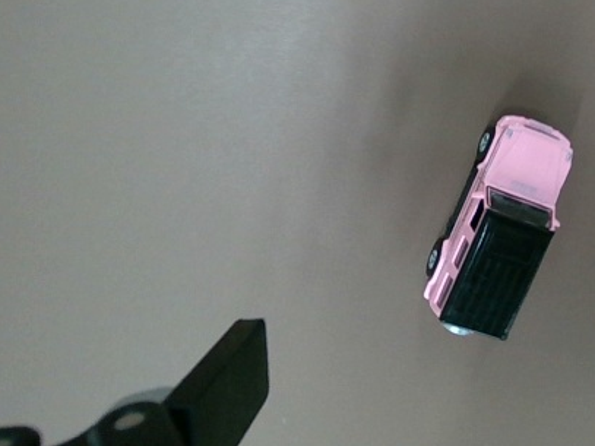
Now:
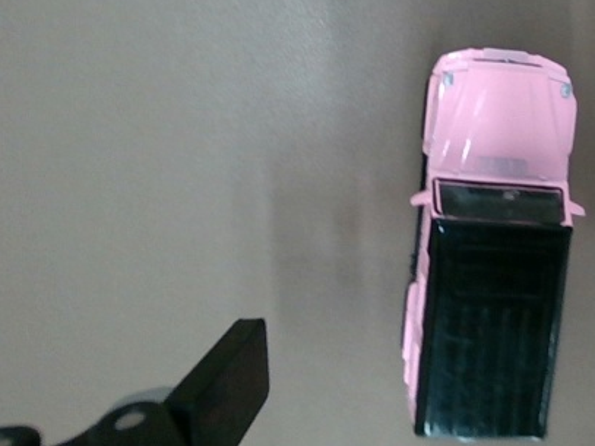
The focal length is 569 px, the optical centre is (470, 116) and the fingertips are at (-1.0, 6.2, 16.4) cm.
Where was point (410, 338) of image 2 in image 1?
[440, 268]
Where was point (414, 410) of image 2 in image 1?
[440, 307]
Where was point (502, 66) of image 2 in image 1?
[538, 134]
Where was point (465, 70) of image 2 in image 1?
[519, 131]
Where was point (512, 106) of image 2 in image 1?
[538, 158]
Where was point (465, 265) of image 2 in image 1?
[496, 237]
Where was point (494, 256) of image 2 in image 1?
[511, 237]
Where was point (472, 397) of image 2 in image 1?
[476, 308]
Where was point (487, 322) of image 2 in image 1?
[497, 270]
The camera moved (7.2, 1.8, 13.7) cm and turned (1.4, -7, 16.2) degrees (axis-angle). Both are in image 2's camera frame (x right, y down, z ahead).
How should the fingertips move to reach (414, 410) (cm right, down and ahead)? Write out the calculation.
Same point in image 1: (440, 307)
Lens distortion: small
With the camera's turn undone = (440, 307) rotated by (-1.4, 7, -16.2) degrees = (566, 315)
Shift in x = 566 − 414 = 152 px
Pixels from centre = 566 − 470 = 96 px
Depth = (focal length × move right − pixels from centre × move ahead) ÷ shift = (569 × 7.2 − 96 × 13.7) ÷ 152 = (4096.8 − 1315.2) ÷ 152 = 2781.6 ÷ 152 = 18.3 cm
Right of the camera = (x − centre x) × depth ÷ focal length = (414 − 470) × 18.3 ÷ 569 = -1.8 cm
Down from the camera = (y − centre y) × depth ÷ focal length = (410 − 116) × 18.3 ÷ 569 = 9.5 cm
From the fingertips = (right, down, depth) − fingertips = (-1.8, 9.5, 18.3) − (-1.0, 6.2, 16.4) = (-0.8, 3.3, 1.9) cm
Would the fingertips close on that exact spot? no
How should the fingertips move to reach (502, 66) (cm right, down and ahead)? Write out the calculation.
Same point in image 1: (538, 134)
Lens distortion: small
With the camera's turn undone = (538, 134) rotated by (-1.4, 7, -16.2) degrees = (613, 118)
Shift in x = 613 − 502 = 111 px
Pixels from centre = 613 − 470 = 143 px
Depth = (focal length × move right − pixels from centre × move ahead) ÷ shift = (569 × 7.2 − 143 × 13.7) ÷ 111 = (4096.8 − 1959.1) ÷ 111 = 2137.7 ÷ 111 = 19.3 cm
Right of the camera = (x − centre x) × depth ÷ focal length = (502 − 470) × 19.3 ÷ 569 = 1.1 cm
Down from the camera = (y − centre y) × depth ÷ focal length = (66 − 116) × 19.3 ÷ 569 = -1.7 cm
From the fingertips = (right, down, depth) − fingertips = (1.1, -1.7, 19.3) − (-1.0, 6.2, 16.4) = (2.1, -7.9, 2.9) cm
Would the fingertips close on that exact spot? no
